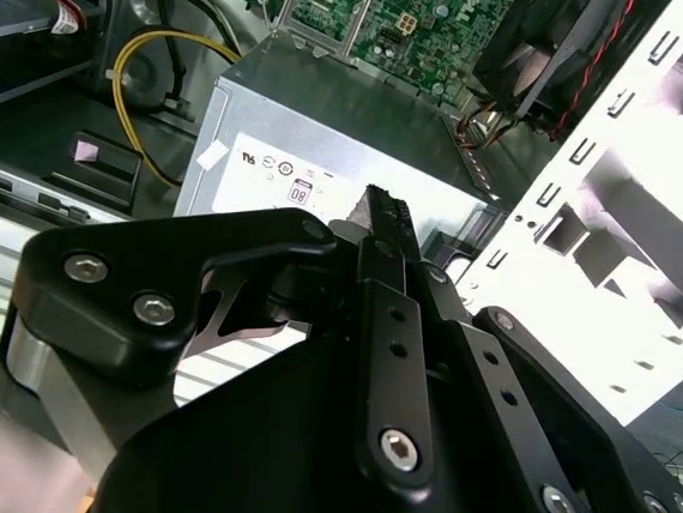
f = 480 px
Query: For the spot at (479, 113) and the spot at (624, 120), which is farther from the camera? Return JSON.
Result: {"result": "spot at (479, 113)"}
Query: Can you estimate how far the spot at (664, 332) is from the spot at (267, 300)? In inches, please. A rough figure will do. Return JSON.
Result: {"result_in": 19}
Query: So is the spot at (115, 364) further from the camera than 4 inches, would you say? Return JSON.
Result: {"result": false}
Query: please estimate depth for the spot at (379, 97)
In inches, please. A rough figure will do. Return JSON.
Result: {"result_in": 12}
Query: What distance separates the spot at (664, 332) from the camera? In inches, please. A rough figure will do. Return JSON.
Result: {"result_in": 18}
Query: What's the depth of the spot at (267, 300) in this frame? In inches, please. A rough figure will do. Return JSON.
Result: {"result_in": 4}
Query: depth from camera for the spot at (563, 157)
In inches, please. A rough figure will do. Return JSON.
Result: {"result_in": 8}
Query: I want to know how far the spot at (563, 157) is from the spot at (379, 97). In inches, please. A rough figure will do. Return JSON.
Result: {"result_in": 5}
